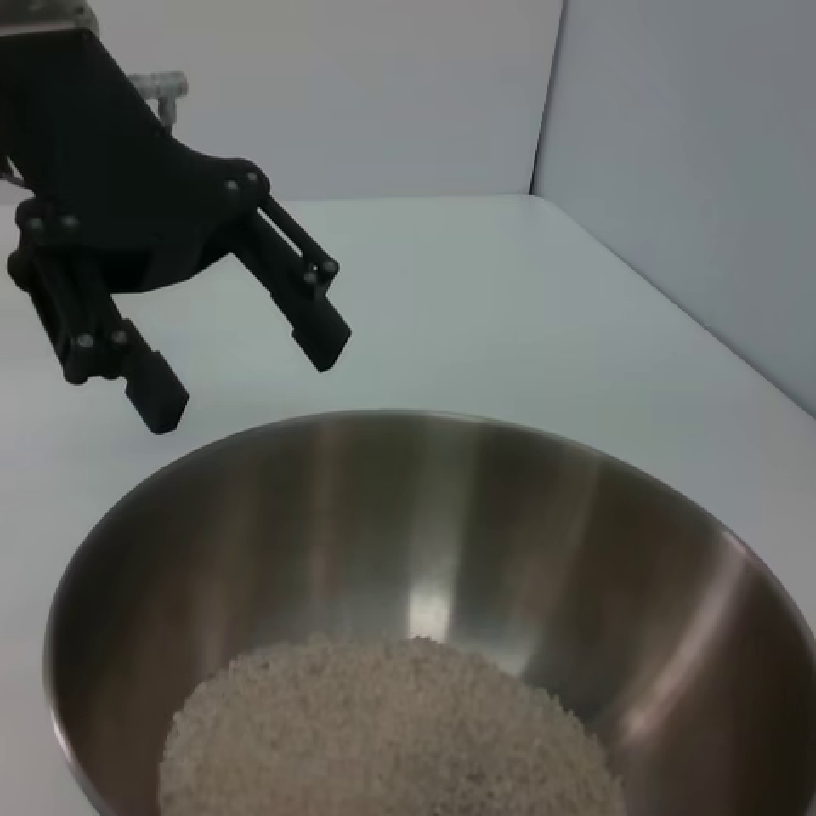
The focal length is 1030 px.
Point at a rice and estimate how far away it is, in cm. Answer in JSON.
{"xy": [381, 723], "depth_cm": 36.6}
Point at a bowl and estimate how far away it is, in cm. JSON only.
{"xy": [517, 509], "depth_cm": 40.2}
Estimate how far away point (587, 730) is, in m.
0.373
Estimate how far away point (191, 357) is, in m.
0.590
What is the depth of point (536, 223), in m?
0.833
